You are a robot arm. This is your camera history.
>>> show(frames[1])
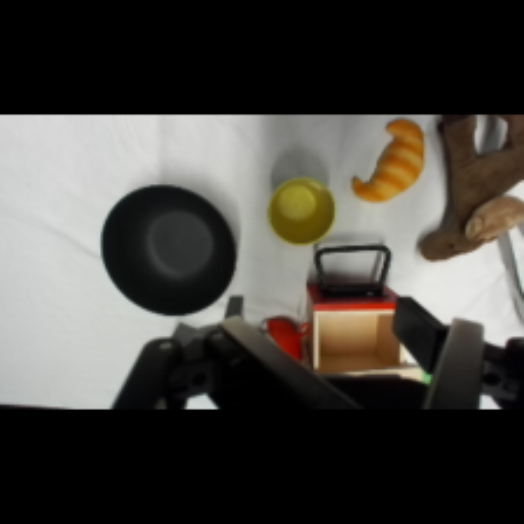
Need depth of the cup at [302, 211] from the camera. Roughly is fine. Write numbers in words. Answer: forty-one centimetres
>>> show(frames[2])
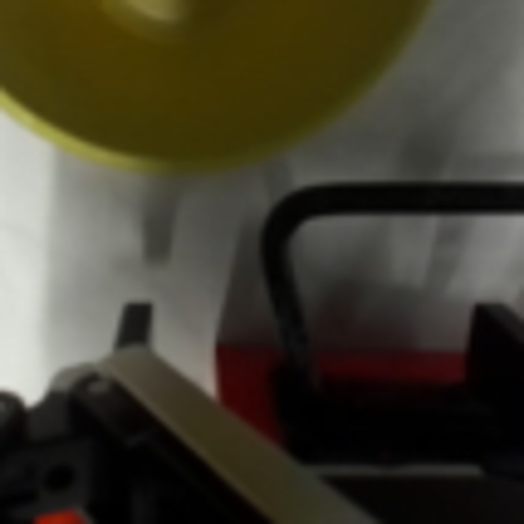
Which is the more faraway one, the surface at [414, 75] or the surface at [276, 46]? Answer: the surface at [414, 75]
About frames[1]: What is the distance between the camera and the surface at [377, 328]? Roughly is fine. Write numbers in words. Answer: forty-six centimetres
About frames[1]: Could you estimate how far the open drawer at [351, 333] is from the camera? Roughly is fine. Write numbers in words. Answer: forty-six centimetres
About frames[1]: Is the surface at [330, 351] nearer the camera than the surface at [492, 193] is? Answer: no
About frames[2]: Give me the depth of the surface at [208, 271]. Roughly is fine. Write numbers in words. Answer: nineteen centimetres
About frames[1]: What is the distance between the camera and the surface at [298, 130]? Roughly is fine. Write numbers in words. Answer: thirty-eight centimetres
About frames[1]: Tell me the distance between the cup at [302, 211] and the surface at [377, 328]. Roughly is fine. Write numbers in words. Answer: twenty-three centimetres
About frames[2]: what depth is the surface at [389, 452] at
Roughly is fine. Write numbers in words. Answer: seventeen centimetres
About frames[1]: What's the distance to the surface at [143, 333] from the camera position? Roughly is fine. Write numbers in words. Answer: forty-eight centimetres
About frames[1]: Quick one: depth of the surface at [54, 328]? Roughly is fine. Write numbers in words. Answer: forty-eight centimetres
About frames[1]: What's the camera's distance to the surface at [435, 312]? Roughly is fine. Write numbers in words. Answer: forty-six centimetres
